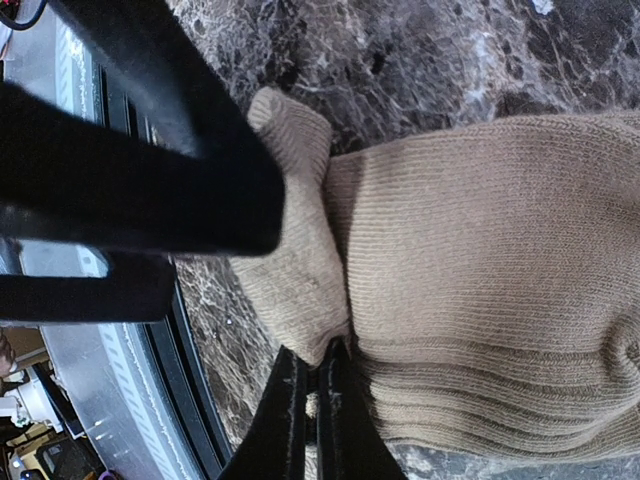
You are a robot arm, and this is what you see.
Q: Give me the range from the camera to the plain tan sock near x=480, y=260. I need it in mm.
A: Approx. 59 mm.
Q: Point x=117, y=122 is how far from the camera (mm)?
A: Approx. 141 mm.
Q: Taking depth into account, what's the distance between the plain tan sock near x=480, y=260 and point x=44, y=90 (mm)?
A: Approx. 318 mm.
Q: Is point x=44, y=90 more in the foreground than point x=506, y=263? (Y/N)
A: N.
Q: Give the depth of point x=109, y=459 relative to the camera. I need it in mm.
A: Approx. 404 mm.
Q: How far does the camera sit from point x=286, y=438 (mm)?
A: Approx. 47 mm.
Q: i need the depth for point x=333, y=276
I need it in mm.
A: Approx. 72 mm.
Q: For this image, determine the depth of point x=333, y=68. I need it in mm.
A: Approx. 77 mm.
